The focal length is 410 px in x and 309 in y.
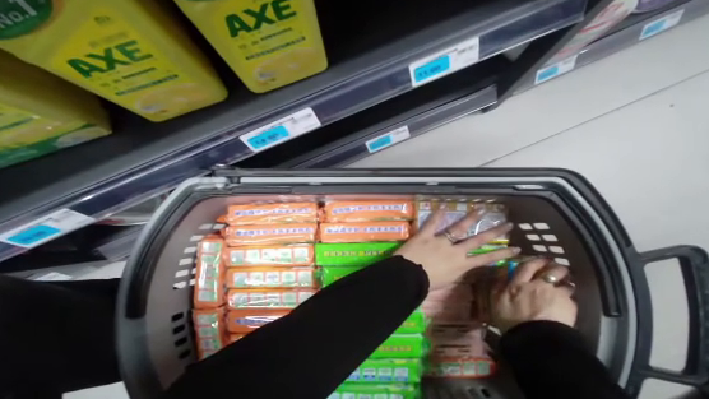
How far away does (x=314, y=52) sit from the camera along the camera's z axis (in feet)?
1.154

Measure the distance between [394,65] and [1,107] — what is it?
31.3cm

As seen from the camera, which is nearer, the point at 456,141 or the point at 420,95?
the point at 420,95

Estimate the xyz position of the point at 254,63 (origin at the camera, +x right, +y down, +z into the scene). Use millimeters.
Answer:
(-78, -141, 328)

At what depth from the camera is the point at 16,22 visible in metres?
0.213

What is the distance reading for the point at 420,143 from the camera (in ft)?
2.639

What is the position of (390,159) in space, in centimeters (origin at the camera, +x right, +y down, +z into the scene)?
(7.0, -10.0, 78.4)

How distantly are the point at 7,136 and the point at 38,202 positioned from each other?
103 mm

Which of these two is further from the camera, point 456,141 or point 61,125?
point 456,141

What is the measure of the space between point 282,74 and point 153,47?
113 millimetres

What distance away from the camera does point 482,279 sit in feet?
1.756

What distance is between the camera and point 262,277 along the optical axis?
477 mm

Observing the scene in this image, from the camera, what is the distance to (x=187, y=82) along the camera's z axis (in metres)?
0.338

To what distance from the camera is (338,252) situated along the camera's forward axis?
18.72 inches

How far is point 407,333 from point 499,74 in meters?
0.550

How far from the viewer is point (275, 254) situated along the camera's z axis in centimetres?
47.6

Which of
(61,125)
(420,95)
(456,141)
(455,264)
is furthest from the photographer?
(456,141)

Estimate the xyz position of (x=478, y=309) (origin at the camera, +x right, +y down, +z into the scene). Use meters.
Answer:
(0.166, 0.194, 0.538)

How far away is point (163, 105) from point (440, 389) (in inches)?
20.30

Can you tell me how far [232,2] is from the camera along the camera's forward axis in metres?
0.247

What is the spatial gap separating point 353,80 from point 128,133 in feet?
0.749

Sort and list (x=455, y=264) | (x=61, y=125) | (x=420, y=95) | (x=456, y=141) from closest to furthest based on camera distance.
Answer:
1. (x=61, y=125)
2. (x=455, y=264)
3. (x=420, y=95)
4. (x=456, y=141)

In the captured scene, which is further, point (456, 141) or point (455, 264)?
point (456, 141)
